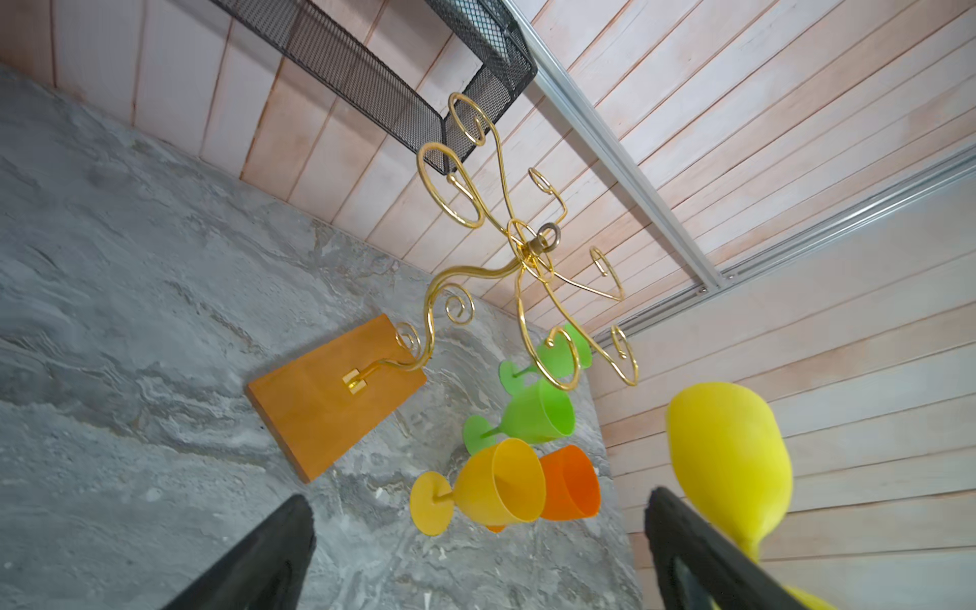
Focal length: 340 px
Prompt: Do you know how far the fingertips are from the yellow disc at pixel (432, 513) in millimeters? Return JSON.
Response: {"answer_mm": 415}

